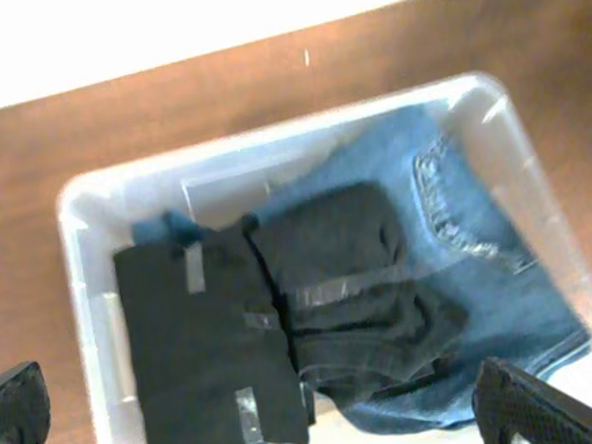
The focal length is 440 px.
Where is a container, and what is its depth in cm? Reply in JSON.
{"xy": [211, 179], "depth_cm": 41.0}
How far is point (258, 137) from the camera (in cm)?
37.4
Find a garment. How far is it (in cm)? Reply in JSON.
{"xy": [211, 357], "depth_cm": 32.6}
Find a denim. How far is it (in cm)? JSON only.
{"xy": [470, 260], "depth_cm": 34.8}
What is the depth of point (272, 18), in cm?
54.5
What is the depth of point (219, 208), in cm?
46.0
